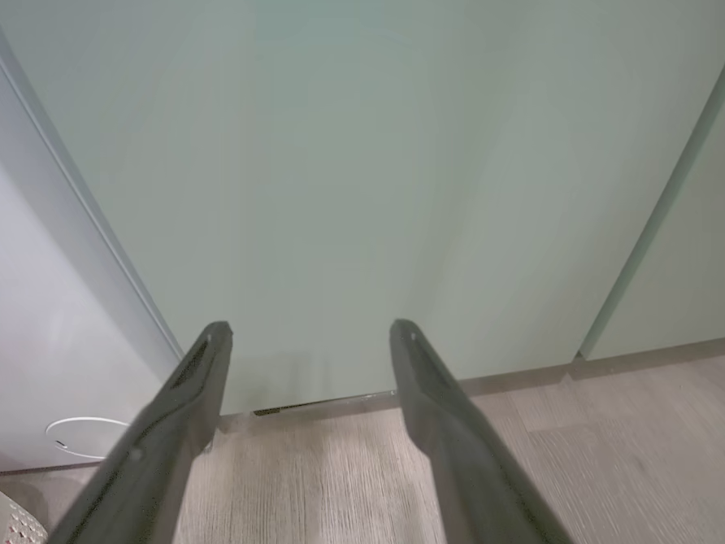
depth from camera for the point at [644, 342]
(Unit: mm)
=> 488 millimeters
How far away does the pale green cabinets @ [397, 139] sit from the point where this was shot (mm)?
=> 265 millimeters
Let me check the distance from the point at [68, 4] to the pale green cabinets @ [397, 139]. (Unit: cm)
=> 19.0 centimeters
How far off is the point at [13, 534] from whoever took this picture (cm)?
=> 32.9 centimeters
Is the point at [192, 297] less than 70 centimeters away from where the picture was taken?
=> Yes
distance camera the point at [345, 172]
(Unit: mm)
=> 272 millimeters
